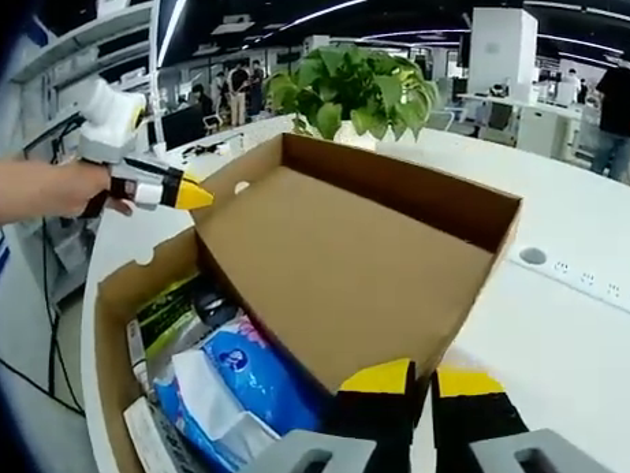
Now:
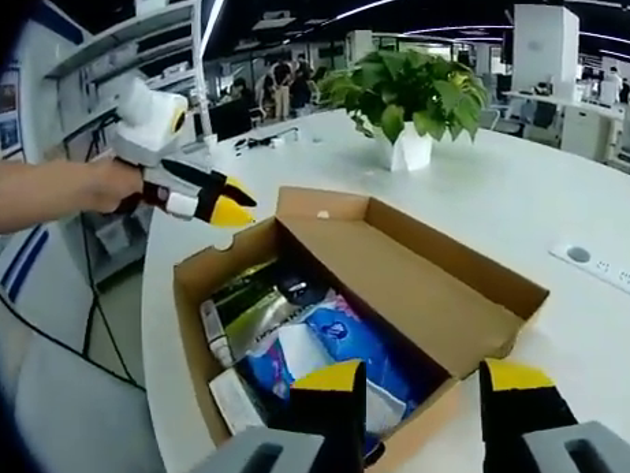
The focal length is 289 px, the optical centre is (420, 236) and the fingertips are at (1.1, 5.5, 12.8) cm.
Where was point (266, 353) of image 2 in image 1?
[172, 382]
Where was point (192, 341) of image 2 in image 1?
[110, 365]
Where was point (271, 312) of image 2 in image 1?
[184, 334]
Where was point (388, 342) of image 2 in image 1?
[294, 372]
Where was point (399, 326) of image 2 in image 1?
[300, 353]
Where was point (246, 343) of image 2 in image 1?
[160, 369]
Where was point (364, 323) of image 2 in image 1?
[269, 349]
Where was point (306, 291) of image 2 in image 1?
[220, 310]
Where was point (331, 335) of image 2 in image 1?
[228, 364]
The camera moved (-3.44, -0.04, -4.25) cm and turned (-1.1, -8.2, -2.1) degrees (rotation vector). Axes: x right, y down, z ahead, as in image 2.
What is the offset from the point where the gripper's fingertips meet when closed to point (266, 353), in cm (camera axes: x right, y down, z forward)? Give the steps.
In image 1: (172, 382)
Lens distortion: too large to triangulate
Depth by eye: about 18.8 cm
Right of the camera: about -12.0 cm
Down from the camera: about 9.1 cm
Offset = (right, down, depth) - fingertips = (-12.0, 9.1, 18.8) - (1.1, 5.5, 12.8) = (-13.1, 3.6, 6.0) cm
Is that point where the fingertips would close? no
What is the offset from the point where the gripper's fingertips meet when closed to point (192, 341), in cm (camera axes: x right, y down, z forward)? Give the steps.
In image 1: (110, 365)
Lens distortion: too large to triangulate
Depth by eye: about 18.9 cm
Right of the camera: about -21.0 cm
Down from the camera: about 9.6 cm
Offset = (right, down, depth) - fingertips = (-21.0, 9.6, 18.9) - (1.1, 5.5, 12.8) = (-22.1, 4.1, 6.1) cm
Is that point where the fingertips would close? no
